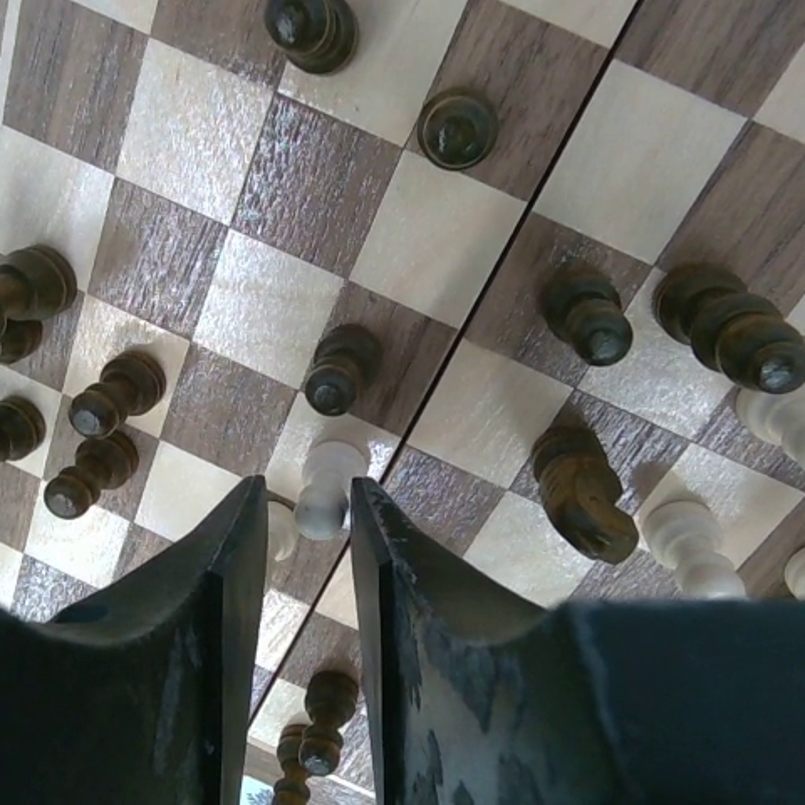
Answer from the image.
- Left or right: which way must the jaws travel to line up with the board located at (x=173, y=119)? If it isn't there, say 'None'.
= left
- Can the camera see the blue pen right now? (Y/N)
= N
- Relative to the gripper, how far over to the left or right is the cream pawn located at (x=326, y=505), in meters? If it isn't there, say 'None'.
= right by 0.005
